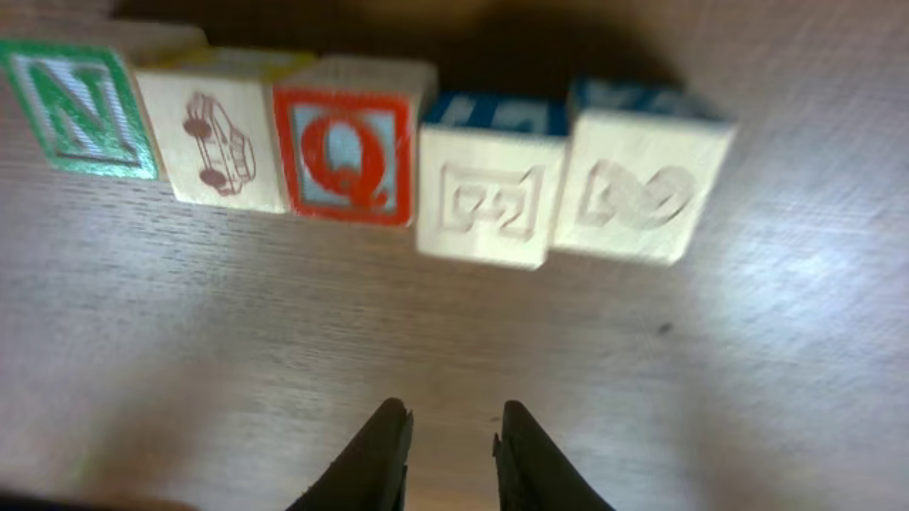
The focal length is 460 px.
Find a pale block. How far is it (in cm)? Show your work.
Location: (651, 139)
Endpoints: (566, 164), (713, 183)
Apparent size = √((713 − 566)² + (183 − 164)²) = 148 px
Actual size ≈ 2.8 cm
Depth = focal length × actual size ÷ apparent size = 460 × 2.8 ÷ 148 = 8.7 cm
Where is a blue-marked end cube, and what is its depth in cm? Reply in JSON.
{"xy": [509, 114], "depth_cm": 10.0}
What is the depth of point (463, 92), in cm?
11.4
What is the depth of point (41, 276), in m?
0.176
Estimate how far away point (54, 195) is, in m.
0.153
